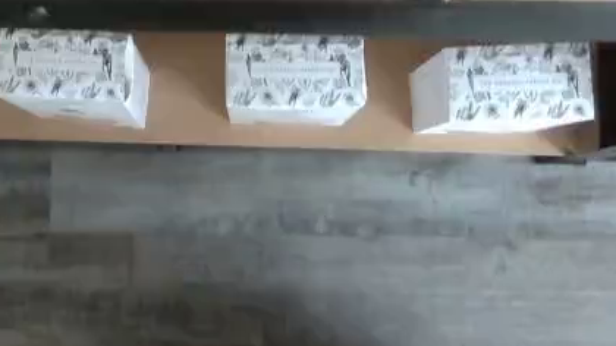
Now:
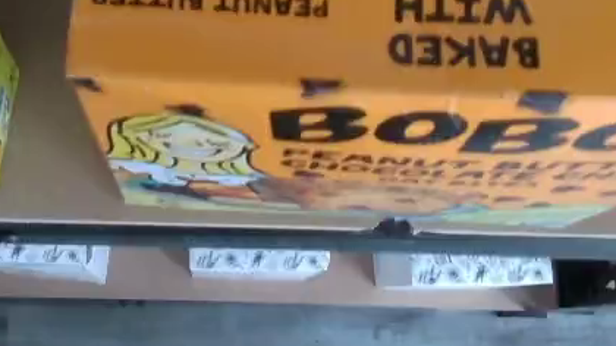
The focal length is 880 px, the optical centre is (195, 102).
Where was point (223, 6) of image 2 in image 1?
out of view
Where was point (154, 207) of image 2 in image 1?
out of view
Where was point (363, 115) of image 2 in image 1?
out of view
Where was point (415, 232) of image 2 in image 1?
out of view
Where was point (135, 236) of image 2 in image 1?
[163, 13]
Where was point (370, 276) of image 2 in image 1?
[406, 119]
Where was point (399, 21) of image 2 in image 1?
out of view
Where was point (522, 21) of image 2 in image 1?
out of view
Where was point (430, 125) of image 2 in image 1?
out of view
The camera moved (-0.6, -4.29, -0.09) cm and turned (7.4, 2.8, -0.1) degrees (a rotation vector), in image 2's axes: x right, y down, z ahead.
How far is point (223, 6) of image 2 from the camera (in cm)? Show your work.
Match in image 1: out of view, so can't triangulate
Depth by eye ≈ 17.2 cm
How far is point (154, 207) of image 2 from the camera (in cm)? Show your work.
Match in image 1: out of view, so can't triangulate
Depth by eye ≈ 31.1 cm
